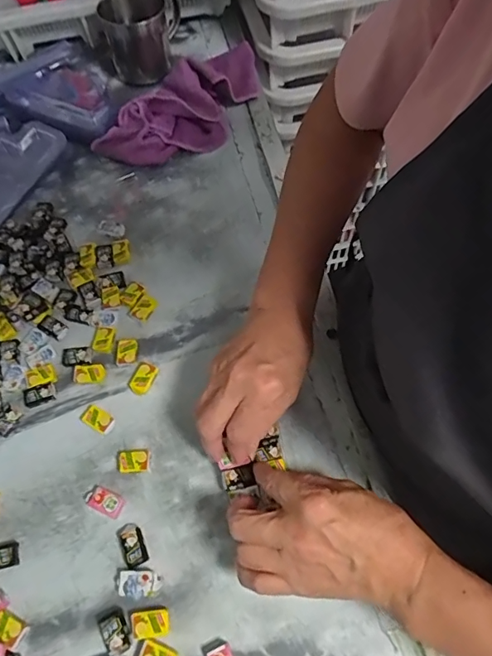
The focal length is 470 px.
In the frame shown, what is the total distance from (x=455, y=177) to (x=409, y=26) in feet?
0.34

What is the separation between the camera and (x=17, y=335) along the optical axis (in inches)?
18.09

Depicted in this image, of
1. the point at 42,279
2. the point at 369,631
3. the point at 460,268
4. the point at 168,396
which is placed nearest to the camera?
the point at 460,268

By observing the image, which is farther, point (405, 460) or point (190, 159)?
point (190, 159)

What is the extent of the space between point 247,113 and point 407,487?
47.4cm

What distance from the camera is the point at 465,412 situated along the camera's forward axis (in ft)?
0.83

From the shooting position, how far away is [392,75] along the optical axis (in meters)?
0.31

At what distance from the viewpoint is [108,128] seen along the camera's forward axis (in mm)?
563

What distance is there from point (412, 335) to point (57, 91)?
23.04 inches

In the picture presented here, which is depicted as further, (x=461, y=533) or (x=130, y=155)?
(x=130, y=155)

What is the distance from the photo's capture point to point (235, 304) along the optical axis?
0.47 m

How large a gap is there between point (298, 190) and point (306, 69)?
0.39m

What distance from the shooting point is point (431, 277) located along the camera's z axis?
10.33 inches

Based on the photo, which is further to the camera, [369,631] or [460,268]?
[369,631]

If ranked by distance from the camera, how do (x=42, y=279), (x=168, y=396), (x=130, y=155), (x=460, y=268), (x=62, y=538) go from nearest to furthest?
(x=460, y=268), (x=62, y=538), (x=168, y=396), (x=42, y=279), (x=130, y=155)

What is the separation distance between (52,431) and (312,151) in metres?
0.33

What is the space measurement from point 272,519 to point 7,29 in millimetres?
725

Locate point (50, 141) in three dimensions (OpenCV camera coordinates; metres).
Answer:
(-0.234, -0.223, 0.552)

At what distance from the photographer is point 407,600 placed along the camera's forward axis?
0.29m

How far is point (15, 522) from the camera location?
1.271 ft

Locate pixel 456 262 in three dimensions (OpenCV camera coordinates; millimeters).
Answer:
(112, -35, 251)

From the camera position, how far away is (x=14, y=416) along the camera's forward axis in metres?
0.42

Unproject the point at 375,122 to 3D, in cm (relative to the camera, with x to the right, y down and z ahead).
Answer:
(9.9, -15.7, 35.7)
